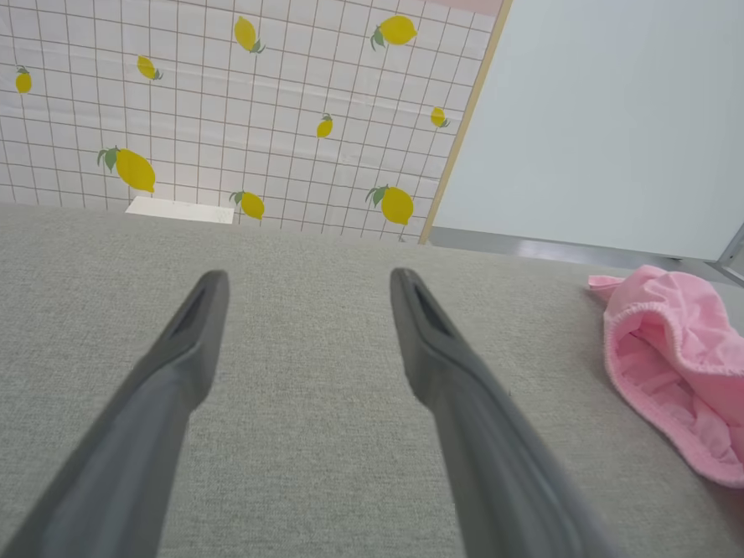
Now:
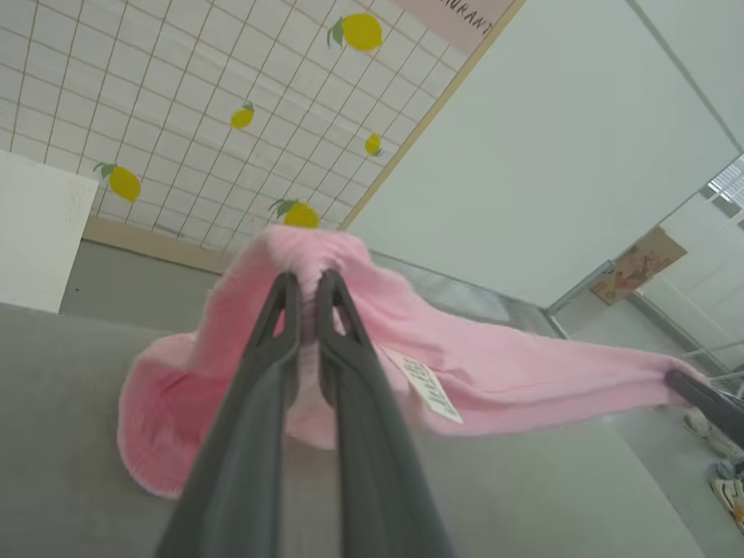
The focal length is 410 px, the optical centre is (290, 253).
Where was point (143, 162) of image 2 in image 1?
[261, 184]
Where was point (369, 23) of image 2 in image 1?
[400, 22]
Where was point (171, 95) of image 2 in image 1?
[270, 127]
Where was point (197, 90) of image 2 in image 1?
[287, 117]
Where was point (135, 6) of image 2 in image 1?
[234, 71]
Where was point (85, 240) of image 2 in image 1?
hidden
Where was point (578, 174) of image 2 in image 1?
[682, 96]
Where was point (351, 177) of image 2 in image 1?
[429, 151]
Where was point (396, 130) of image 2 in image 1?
[455, 98]
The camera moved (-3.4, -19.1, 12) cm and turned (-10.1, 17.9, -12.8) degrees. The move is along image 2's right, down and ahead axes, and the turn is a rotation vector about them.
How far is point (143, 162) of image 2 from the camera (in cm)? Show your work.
In image 1: (261, 184)
Lens distortion: small
Corrected for the turn = (261, 184) rotated by (10.1, -17.9, 12.8) degrees = (148, 78)
Disparity in y = 78 - 162 = -84 px
Pixels from centre = 78 - 253 = -175 px
Depth = (focal length * move down - pixels from centre * move ahead) / disparity = (410 * (-19.1) - (-175) * 12) / (-84) = (-7831 - (-2100)) / (-84) = -5731 / (-84) = 68.2 cm
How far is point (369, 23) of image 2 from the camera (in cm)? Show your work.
In image 1: (400, 22)
Lens distortion: small
Corrected for the turn = (400, 22) rotated by (10.1, -17.9, 12.8) degrees = (334, -48)
Disparity in y = -48 - 23 = -71 px
Pixels from centre = -48 - 253 = -301 px
Depth = (focal length * move down - pixels from centre * move ahead) / disparity = (410 * (-19.1) - (-301) * 12) / (-71) = (-7831 - (-3612)) / (-71) = -4219 / (-71) = 59.4 cm
